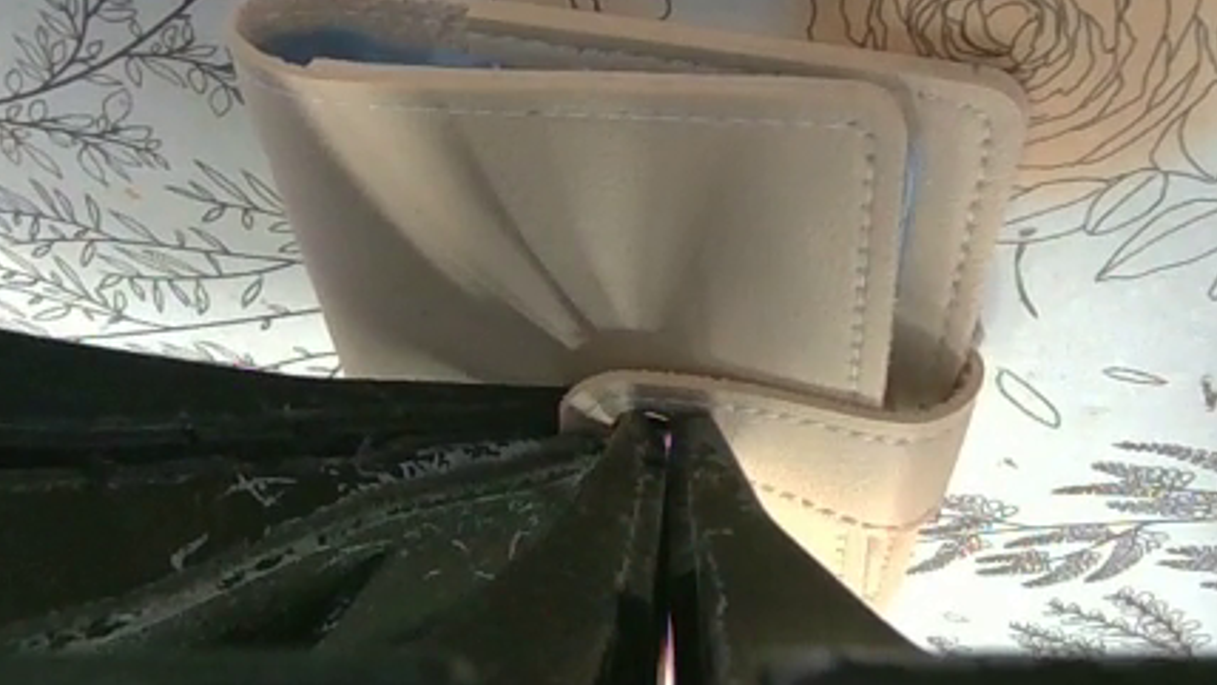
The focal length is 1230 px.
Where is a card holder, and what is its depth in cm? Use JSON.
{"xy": [644, 211], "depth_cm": 12.5}
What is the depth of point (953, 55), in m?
0.121
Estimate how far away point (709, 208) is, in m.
0.123
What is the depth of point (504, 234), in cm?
13.0
